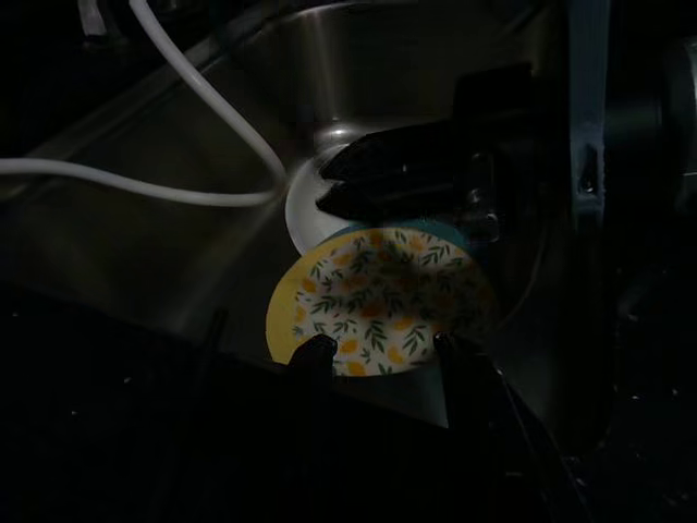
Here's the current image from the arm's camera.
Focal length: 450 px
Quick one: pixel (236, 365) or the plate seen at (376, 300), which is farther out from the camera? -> plate seen at (376, 300)
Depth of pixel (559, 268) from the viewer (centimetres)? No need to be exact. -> 20
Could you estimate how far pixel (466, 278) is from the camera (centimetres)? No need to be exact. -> 42
